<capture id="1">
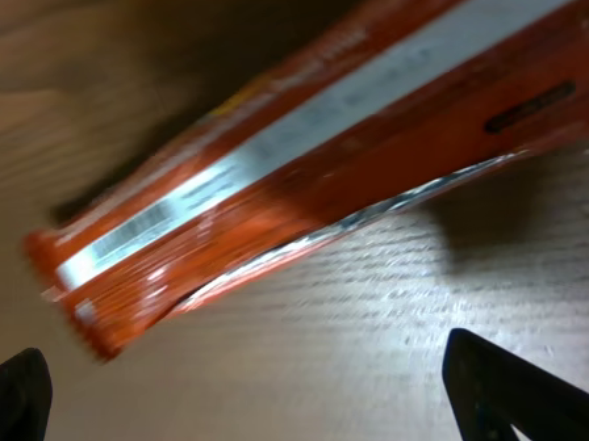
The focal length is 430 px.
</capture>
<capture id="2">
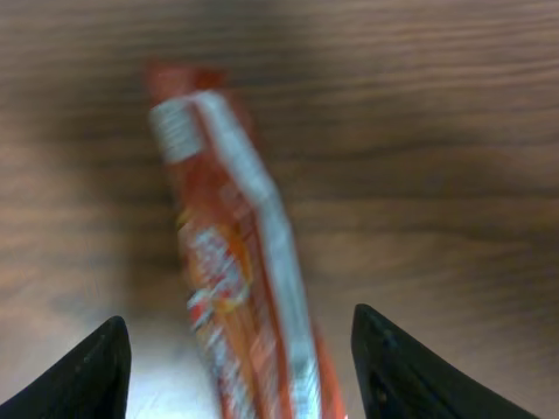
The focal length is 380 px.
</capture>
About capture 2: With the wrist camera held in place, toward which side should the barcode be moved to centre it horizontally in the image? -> Right.
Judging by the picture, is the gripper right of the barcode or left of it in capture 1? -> Right.
